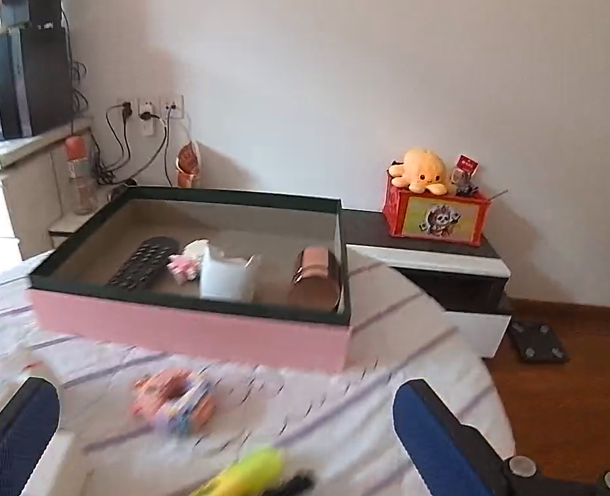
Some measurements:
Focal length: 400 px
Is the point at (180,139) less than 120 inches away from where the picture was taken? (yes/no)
yes
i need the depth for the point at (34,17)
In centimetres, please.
The camera is 90.6 centimetres from the point at (34,17).
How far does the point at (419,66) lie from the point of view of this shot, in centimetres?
Approximately 123.7 centimetres.
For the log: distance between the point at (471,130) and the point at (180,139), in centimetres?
roughly 105.4 centimetres
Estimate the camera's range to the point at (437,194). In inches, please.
Approximately 47.6 inches.
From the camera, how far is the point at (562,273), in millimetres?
It's about 1573 millimetres away.
